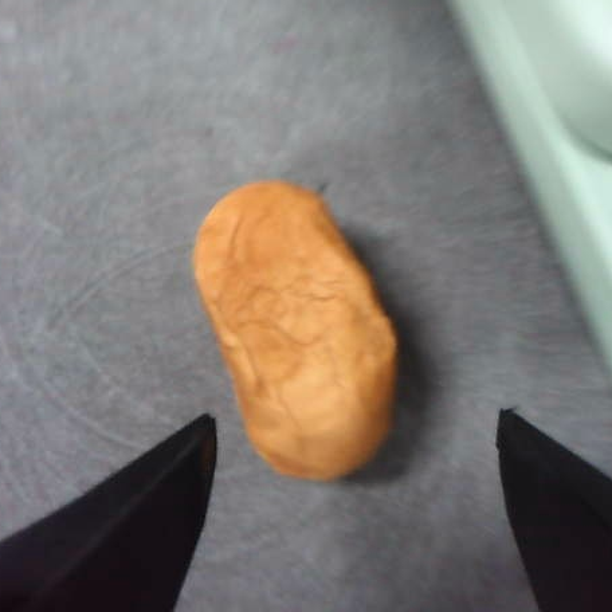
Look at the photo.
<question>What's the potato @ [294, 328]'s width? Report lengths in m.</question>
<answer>It measures about 0.046 m.</answer>
